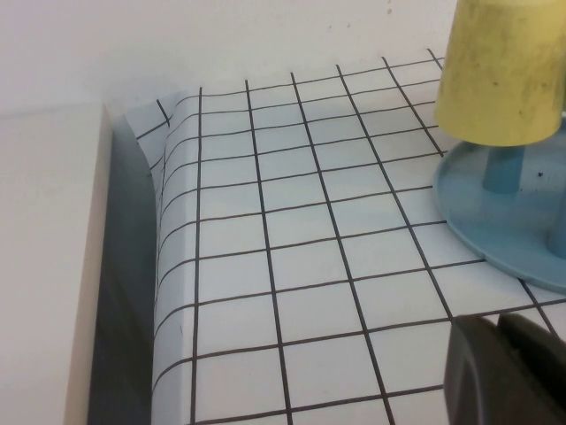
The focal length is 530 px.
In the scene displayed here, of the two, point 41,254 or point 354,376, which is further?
point 41,254

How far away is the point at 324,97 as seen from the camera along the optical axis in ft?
1.744

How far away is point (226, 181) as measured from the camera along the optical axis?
0.440 meters

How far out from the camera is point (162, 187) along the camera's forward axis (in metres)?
0.478

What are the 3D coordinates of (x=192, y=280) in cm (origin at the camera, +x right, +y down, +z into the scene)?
(-5.9, 4.0, 35.8)

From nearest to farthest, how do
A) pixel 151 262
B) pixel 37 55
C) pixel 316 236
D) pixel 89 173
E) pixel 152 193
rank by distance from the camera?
pixel 316 236, pixel 89 173, pixel 37 55, pixel 152 193, pixel 151 262

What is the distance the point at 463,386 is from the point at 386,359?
202 millimetres

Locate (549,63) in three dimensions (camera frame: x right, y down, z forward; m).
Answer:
(0.151, -0.088, 0.302)

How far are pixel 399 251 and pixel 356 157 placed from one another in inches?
4.63

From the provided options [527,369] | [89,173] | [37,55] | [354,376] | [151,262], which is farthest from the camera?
[151,262]

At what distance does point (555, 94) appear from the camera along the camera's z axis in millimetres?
316

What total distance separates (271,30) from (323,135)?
0.496 feet

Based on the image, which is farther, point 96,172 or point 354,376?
point 96,172

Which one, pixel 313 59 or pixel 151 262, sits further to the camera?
pixel 151 262

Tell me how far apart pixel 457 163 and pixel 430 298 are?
0.459 ft

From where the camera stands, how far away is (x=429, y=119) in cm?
47.9

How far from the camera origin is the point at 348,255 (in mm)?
358

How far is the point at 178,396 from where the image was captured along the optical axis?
11.58 inches

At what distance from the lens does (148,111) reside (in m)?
0.587

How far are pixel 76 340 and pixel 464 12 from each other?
1.013 feet

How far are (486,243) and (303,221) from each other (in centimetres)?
12.5

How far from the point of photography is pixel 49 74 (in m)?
0.559

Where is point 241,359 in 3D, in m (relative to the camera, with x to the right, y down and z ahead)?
(-0.022, 0.079, 0.305)
